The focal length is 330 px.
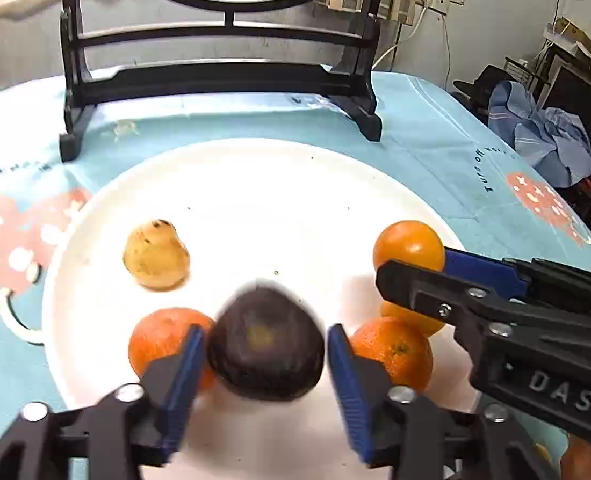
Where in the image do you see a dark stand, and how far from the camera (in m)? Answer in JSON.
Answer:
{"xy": [210, 84], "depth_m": 0.335}

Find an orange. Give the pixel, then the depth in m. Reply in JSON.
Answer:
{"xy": [162, 335], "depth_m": 0.124}

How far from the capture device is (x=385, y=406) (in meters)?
0.074

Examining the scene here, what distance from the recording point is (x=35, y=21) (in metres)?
0.547

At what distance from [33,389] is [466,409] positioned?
22.0cm

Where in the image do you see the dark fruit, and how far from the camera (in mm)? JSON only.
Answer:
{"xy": [267, 341], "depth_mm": 102}

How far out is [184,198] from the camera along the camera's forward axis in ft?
0.755

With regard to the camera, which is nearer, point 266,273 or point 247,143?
point 266,273

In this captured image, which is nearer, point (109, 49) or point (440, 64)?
point (109, 49)

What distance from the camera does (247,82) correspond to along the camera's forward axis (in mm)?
350

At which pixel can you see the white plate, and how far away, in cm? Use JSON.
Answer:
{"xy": [92, 282], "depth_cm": 16.4}

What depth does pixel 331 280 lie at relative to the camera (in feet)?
0.685

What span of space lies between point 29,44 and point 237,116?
2.723 ft

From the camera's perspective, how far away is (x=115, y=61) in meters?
0.747

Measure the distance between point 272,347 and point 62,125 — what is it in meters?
0.366

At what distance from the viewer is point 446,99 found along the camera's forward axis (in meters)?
0.545

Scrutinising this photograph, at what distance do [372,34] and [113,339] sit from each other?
0.402m

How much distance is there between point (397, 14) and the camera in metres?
0.755

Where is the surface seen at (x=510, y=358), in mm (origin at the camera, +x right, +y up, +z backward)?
(56, -30, -68)

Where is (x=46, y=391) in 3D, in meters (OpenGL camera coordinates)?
(-0.127, -0.079, -0.121)

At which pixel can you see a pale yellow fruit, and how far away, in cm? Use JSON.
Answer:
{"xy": [156, 255], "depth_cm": 16.2}

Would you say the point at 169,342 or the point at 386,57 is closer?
the point at 169,342
